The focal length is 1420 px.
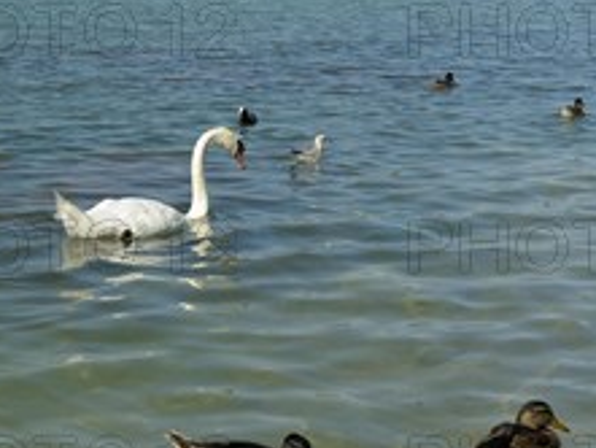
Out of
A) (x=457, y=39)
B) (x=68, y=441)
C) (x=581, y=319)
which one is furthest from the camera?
(x=457, y=39)

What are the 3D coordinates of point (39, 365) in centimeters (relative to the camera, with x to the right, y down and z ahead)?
(-196, 108, 1074)

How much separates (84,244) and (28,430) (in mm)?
5380

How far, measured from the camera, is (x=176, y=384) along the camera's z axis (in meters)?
10.5

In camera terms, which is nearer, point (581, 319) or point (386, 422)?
point (386, 422)

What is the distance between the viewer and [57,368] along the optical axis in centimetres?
1070

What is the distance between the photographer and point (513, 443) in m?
9.01

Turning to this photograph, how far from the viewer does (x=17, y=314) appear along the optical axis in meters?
12.1

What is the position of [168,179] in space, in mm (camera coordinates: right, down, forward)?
(-1780, -608, 19507)

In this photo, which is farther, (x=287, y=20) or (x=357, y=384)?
(x=287, y=20)

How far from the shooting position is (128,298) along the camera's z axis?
12809mm

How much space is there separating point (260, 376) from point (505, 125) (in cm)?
1592

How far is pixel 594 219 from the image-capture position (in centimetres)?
1699

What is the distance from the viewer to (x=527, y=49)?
1745 inches

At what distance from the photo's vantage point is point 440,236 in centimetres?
1578

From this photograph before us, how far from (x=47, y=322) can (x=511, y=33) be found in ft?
136

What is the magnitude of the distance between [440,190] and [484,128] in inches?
274

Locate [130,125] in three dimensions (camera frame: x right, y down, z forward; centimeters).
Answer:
(-298, -175, 2514)

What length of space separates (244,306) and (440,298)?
1781 millimetres

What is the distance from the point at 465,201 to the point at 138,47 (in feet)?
87.5

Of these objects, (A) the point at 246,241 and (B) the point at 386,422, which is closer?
(B) the point at 386,422

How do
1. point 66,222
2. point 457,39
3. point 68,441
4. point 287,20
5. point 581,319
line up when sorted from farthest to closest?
point 287,20, point 457,39, point 66,222, point 581,319, point 68,441

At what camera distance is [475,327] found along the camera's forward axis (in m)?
12.1
